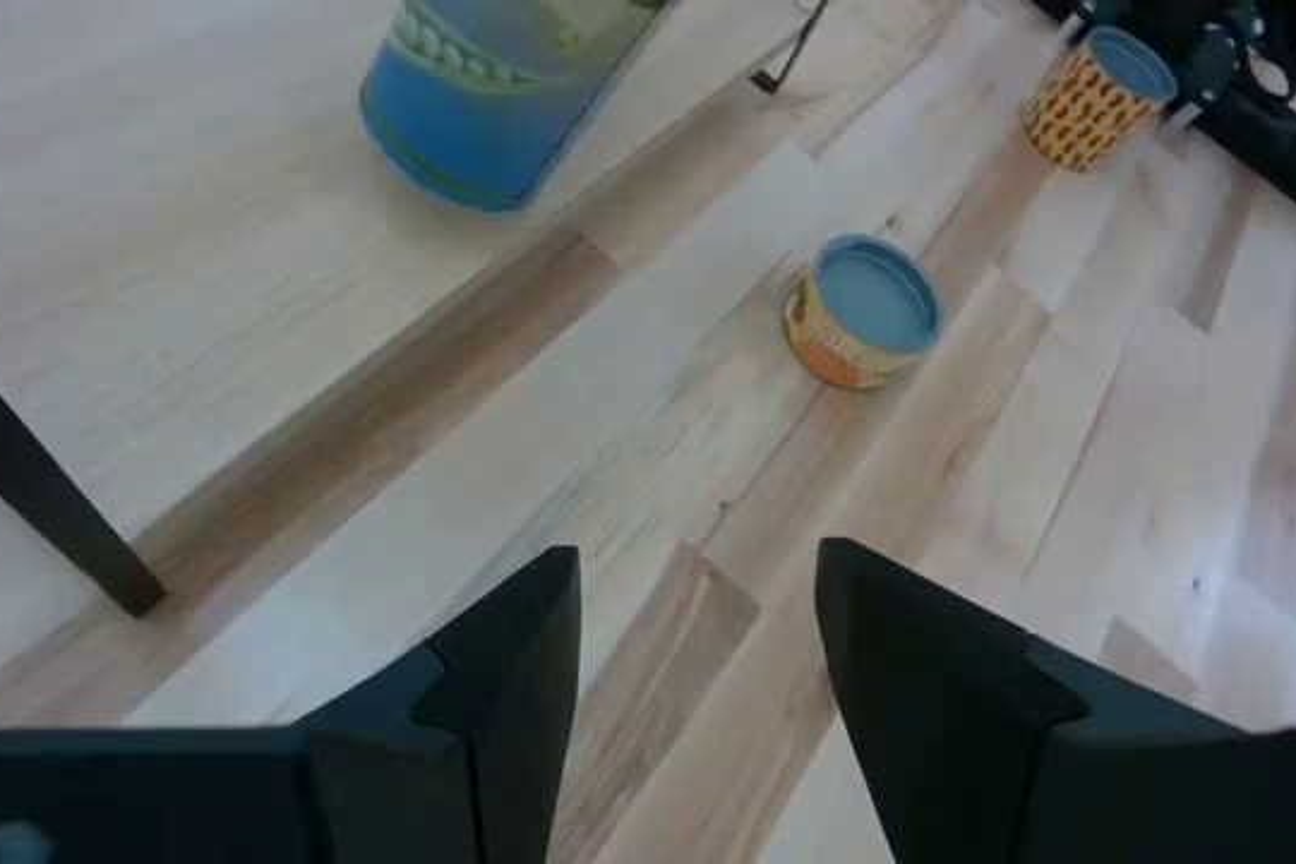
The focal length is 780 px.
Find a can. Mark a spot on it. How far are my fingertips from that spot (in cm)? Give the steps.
Where the fingertips would meet: pixel (695, 576), depth ~ 11.0 cm
Can: pixel (865, 303), depth ~ 34.8 cm
Forward = object depth - fingertip depth = 34.8 - 11.0 = 23.8 cm
Right of the fingertips ~ 9.8 cm
Down from the fingertips ~ -8.1 cm
Total distance = sqrt(forward**2 + right**2 + down**2) = sqrt(23.8**2 + 9.8**2 + (-8.1)**2) = 27.0 cm
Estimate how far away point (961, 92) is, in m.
0.507
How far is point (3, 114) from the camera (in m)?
0.238
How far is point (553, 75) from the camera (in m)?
0.220
